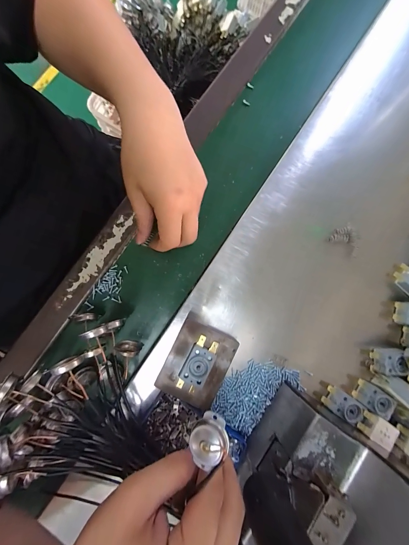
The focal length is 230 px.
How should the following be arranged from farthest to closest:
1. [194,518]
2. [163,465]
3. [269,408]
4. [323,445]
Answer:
[269,408] > [323,445] > [163,465] > [194,518]

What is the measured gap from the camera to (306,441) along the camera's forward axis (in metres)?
0.201

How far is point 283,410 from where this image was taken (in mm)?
248

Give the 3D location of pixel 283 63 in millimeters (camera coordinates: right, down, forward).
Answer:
(117, -308, 345)

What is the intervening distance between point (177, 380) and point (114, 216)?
0.212 m

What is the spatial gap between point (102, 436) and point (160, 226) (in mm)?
230

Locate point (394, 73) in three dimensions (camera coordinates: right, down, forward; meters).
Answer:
(0.588, -0.617, 0.723)

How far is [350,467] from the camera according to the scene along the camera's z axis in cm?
20.3

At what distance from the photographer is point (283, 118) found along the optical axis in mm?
326

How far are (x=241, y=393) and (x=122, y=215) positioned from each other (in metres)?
0.263

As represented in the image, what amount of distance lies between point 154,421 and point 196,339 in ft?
0.344

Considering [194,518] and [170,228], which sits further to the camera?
[170,228]

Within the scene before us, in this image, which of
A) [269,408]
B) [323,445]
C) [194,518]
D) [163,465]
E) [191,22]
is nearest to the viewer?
[194,518]

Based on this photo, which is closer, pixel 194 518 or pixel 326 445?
pixel 194 518

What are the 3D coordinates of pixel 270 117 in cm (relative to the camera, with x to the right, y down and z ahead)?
(9.3, -21.9, 33.1)

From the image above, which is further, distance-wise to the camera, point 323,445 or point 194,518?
point 323,445

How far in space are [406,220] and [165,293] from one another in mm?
365

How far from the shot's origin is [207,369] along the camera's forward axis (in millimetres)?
237

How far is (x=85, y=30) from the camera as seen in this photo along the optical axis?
0.725 feet

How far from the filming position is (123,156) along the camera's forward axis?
0.232 m

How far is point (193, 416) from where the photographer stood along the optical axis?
0.862 ft

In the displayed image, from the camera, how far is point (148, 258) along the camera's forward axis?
30.2cm

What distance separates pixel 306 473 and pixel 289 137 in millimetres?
381
